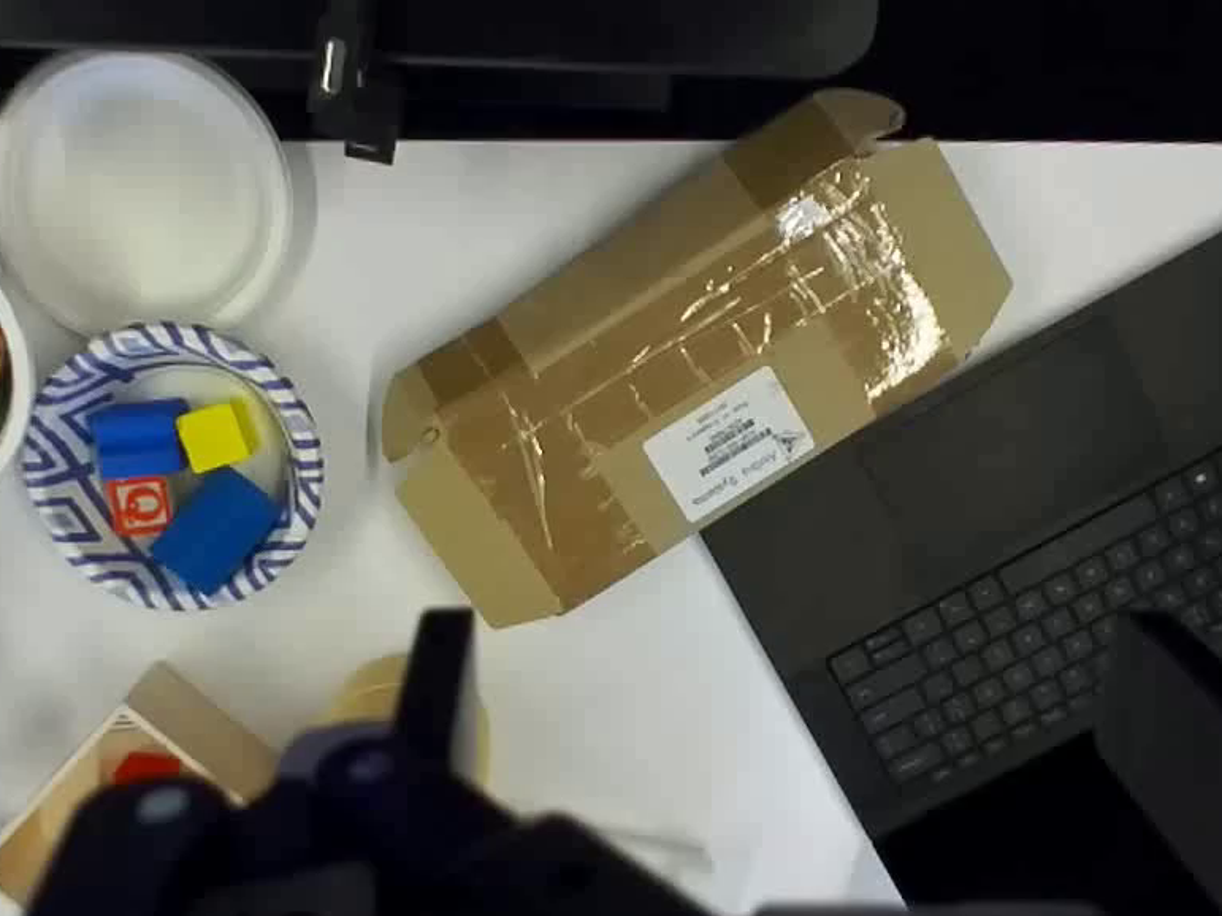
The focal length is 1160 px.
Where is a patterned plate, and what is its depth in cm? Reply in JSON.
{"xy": [61, 479], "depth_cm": 58.5}
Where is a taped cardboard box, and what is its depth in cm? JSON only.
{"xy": [687, 346], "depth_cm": 55.8}
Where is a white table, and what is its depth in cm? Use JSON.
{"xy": [496, 217], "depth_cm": 59.3}
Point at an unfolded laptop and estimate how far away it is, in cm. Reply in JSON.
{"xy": [1011, 439], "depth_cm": 63.4}
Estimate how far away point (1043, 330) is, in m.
0.621
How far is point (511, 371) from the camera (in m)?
0.556
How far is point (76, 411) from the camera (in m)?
0.583
